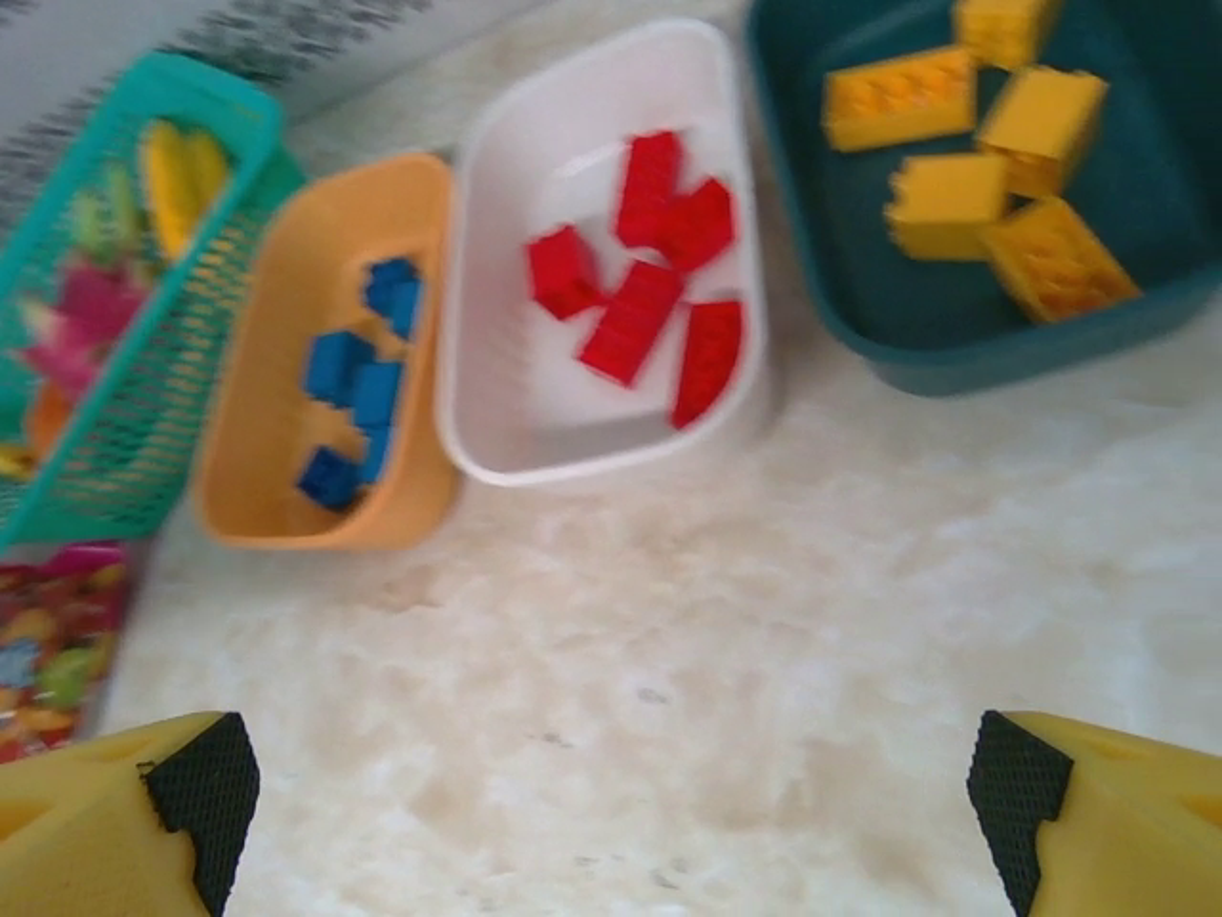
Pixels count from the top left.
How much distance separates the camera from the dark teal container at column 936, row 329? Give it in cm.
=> 33.5 cm.
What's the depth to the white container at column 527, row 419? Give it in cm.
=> 42.2 cm.
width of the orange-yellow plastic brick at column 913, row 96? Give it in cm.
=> 4.0 cm.
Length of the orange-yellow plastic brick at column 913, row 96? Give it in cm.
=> 6.8 cm.
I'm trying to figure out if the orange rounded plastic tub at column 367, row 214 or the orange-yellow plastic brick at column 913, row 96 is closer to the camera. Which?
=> The orange-yellow plastic brick.
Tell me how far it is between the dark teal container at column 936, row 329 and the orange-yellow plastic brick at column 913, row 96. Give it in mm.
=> 118 mm.
